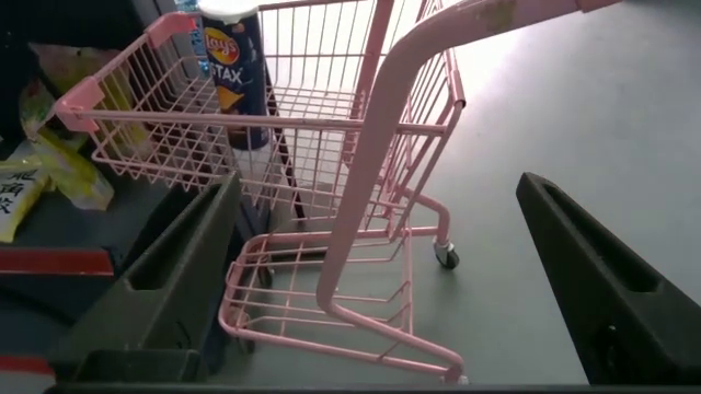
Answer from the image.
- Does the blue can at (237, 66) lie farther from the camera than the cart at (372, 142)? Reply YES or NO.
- YES.
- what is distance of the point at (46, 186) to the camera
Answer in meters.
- 0.626 m.
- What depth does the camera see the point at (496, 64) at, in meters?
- 1.833 m.
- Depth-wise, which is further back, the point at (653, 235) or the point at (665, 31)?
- The point at (665, 31).
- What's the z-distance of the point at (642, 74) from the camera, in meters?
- 1.705 m.
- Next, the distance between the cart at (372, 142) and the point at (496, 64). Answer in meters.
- 1.810 m.
